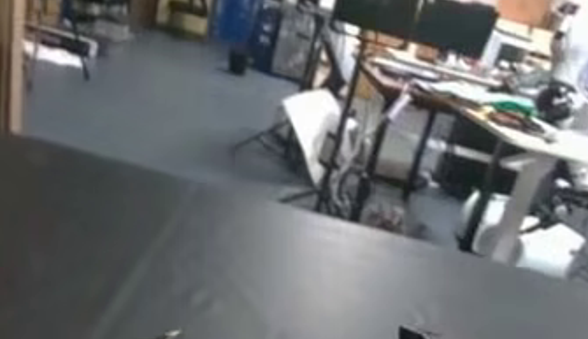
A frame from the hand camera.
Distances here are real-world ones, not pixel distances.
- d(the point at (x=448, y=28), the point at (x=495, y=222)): 5.4 feet.
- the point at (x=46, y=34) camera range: 15.7 feet.
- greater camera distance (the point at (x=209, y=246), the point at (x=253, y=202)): The point at (x=253, y=202).
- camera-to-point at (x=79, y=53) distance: 15.3 feet.
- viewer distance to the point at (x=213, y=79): 17.4 feet.
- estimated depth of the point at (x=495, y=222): 8.9 feet.
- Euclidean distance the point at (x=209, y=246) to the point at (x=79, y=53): 15.1 feet.
